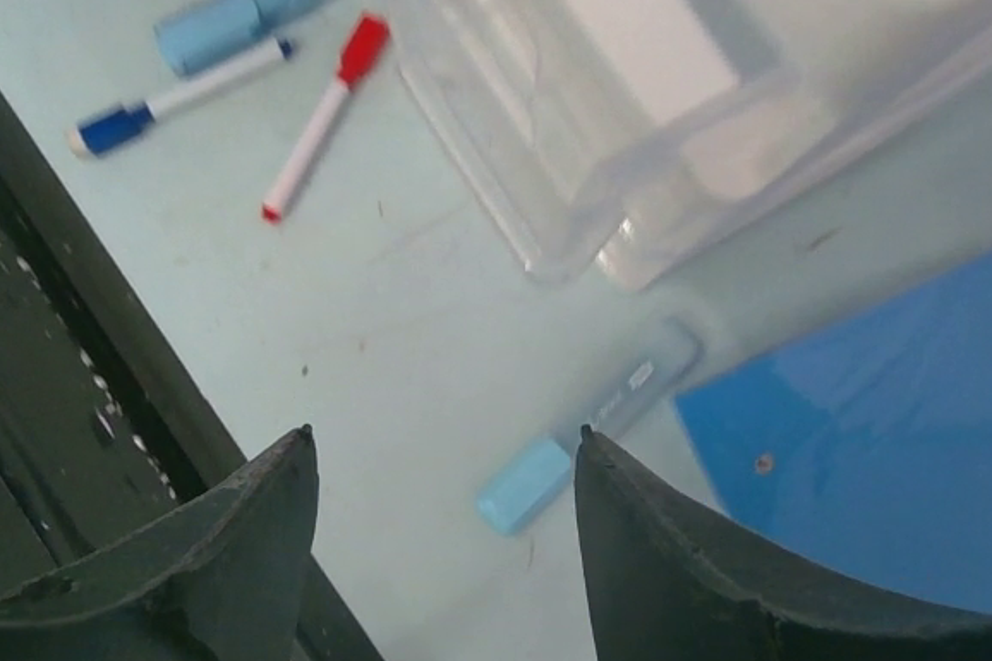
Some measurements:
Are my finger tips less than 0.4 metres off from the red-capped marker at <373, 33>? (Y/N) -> Y
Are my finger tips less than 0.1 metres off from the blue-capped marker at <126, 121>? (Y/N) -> N
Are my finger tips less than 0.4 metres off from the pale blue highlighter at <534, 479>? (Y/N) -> Y
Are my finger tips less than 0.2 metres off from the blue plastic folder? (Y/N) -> N
